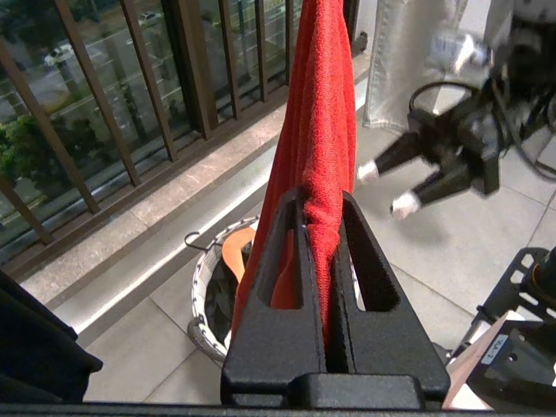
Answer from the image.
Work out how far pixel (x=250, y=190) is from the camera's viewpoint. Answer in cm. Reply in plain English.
It's roughly 135.6 cm from the lens.
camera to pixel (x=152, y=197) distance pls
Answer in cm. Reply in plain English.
It's roughly 107.6 cm from the lens.
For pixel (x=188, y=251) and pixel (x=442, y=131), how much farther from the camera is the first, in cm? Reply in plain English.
87.1 cm more distance.
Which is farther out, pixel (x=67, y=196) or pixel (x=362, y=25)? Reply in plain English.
Pixel (x=362, y=25), I'd say.
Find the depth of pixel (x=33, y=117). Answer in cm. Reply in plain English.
Roughly 80.1 cm.
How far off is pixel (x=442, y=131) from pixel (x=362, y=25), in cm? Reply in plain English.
My estimate is 134.9 cm.
